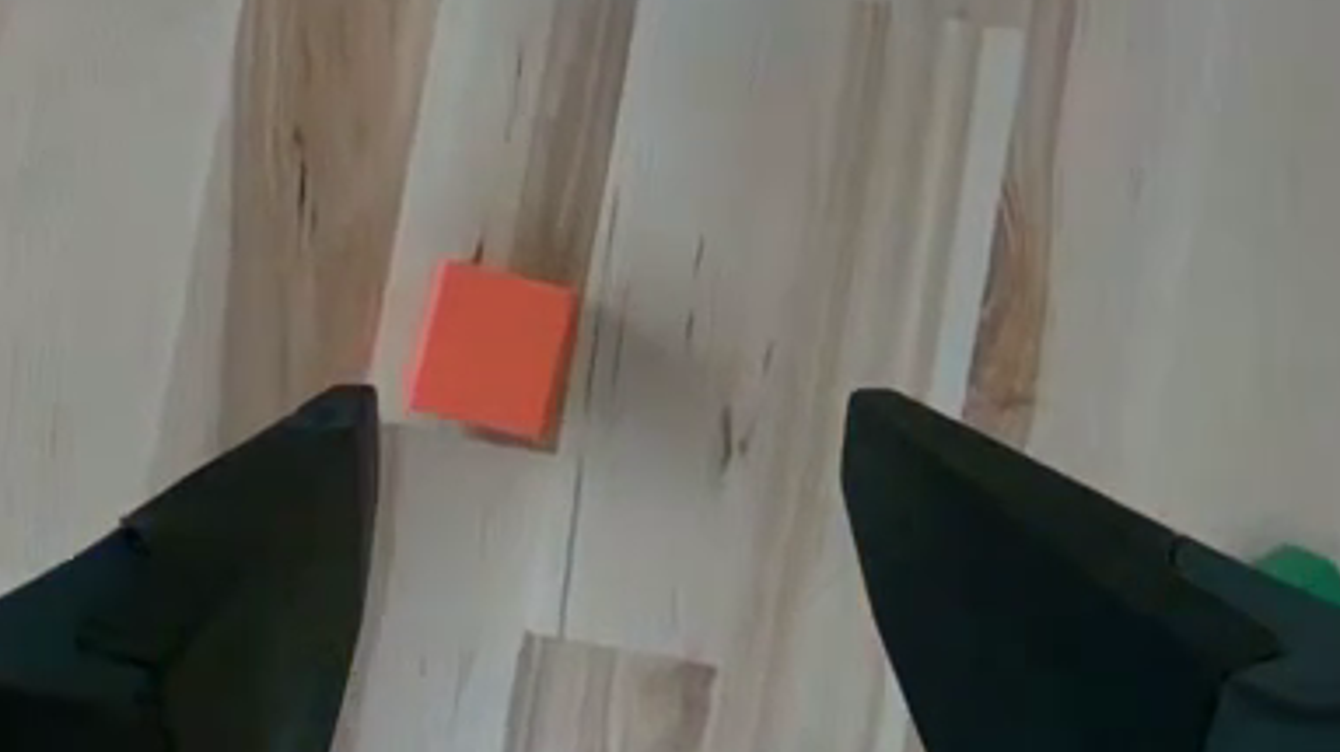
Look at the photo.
The real width of the small orange cube is roughly 3.0 centimeters.
The camera is separated from the small orange cube by 22.6 centimeters.
